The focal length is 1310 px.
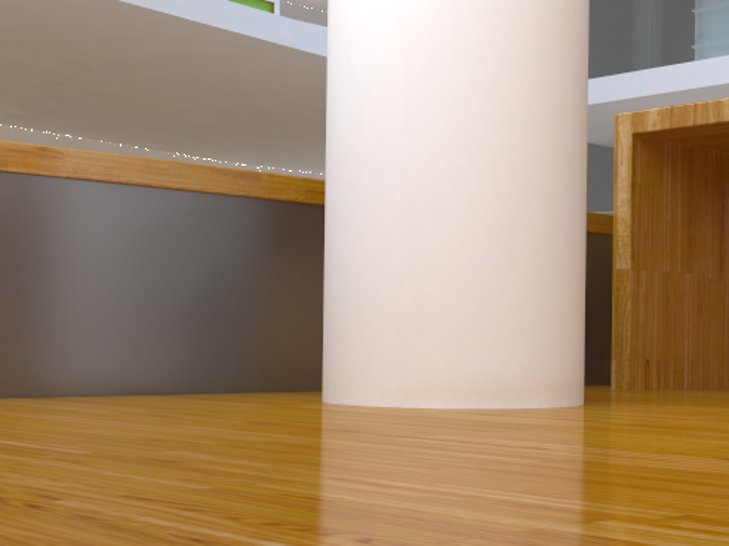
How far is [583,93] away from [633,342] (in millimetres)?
852

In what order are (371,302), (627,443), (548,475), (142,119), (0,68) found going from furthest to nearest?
(142,119), (0,68), (371,302), (627,443), (548,475)

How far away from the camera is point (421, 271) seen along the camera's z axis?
6.42ft

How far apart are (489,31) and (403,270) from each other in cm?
38

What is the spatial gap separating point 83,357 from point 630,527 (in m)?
1.67

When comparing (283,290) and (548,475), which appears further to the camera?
(283,290)

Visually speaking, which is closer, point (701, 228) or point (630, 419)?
point (630, 419)

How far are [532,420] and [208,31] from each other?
28.7 feet

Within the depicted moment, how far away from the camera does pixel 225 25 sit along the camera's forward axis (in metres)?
9.94

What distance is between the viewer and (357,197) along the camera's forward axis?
2.03 metres

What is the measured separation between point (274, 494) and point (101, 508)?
4.6 inches

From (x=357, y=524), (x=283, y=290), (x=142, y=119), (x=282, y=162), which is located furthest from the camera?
(x=282, y=162)

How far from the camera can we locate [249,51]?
10479 millimetres

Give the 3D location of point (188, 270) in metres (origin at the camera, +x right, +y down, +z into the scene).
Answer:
(-0.31, 0.00, 2.39)

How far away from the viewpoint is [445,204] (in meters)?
1.96

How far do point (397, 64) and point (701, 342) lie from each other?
1.28 m

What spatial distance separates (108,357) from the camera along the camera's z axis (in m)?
2.28

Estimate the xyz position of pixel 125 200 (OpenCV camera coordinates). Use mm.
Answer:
(-405, -123, 2312)

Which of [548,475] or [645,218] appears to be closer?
[548,475]

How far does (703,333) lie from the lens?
2.95 meters

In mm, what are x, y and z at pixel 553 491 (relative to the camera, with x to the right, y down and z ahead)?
(126, 146, 865)

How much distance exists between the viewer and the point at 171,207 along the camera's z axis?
2368 millimetres

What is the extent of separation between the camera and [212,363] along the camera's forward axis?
2411 mm
